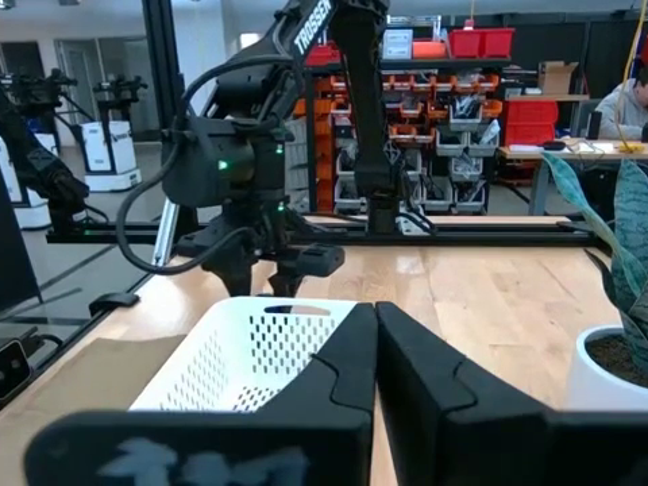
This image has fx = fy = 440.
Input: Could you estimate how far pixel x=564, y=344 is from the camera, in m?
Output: The camera is 0.460m from pixel x=564, y=344.
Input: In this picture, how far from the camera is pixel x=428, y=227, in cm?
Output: I'd estimate 73.8cm.
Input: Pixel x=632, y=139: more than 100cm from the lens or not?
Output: yes
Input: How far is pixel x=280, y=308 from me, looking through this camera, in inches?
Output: Around 15.9in.
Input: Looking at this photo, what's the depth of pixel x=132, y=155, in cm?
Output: Roughly 394.3cm.
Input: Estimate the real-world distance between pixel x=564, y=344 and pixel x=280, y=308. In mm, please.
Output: Looks like 310mm.
